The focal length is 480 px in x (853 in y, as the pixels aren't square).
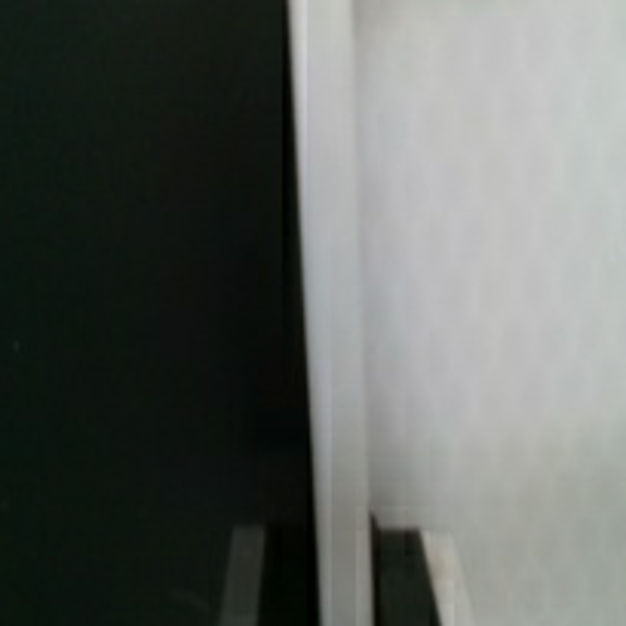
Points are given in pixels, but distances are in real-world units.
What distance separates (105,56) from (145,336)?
27 mm

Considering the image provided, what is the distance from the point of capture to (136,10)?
0.079 meters

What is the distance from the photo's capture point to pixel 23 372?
3.46 inches

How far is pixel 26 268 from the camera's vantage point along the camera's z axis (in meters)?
0.085

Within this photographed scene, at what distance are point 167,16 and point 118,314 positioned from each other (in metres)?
0.030

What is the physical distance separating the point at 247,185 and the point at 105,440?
3.8 cm

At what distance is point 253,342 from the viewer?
0.291ft

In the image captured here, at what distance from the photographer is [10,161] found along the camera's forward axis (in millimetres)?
82

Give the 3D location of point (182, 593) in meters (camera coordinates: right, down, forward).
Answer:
(-0.026, 0.031, 0.096)

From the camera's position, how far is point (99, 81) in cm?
8.1

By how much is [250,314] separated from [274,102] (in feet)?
0.071

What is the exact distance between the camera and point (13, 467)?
3.58 inches

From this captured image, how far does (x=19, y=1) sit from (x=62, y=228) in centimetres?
2.1

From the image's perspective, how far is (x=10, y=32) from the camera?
7.9cm

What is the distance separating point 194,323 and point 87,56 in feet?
0.100

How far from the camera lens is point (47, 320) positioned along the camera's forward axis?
87 mm

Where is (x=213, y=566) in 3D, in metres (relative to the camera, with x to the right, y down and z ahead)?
(-0.020, 0.028, 0.096)

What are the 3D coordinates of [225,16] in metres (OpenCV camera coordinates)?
(-0.014, -0.027, 0.080)
